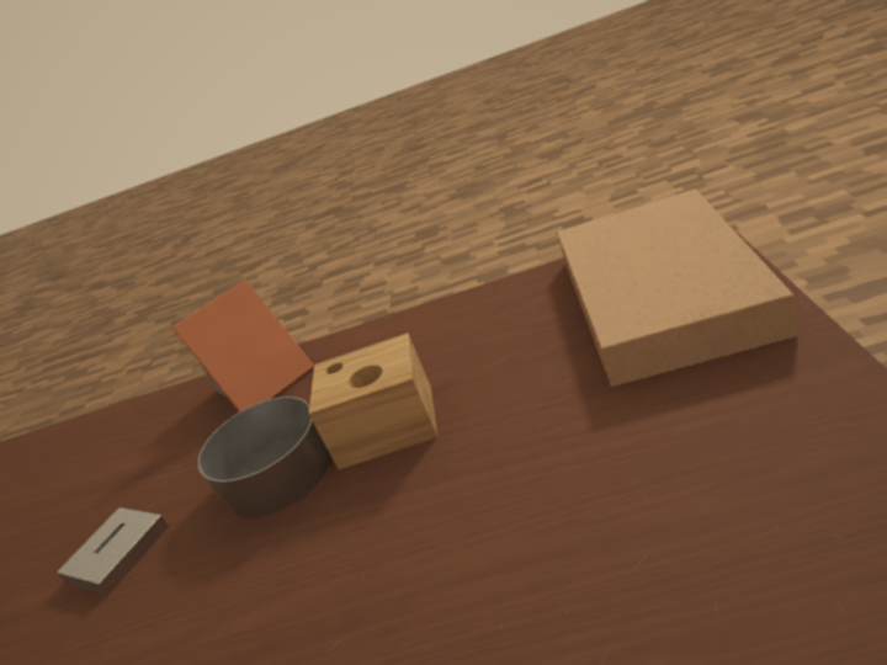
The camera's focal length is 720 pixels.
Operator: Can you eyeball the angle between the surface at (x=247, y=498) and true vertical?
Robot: 4°
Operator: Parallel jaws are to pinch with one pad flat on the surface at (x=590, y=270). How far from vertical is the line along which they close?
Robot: 0°
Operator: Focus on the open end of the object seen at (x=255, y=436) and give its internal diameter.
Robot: 0.09 m
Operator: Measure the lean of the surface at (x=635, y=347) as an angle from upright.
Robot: 0°
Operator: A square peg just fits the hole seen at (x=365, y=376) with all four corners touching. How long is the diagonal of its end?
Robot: 0.03 m
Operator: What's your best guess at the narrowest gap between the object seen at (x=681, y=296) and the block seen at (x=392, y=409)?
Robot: 0.13 m
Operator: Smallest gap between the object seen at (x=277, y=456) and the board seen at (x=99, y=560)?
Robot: 0.04 m
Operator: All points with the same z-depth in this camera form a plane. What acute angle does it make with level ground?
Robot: 61°
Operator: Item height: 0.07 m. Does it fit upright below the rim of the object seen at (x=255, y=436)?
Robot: No
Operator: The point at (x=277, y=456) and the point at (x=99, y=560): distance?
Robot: 0.14 m
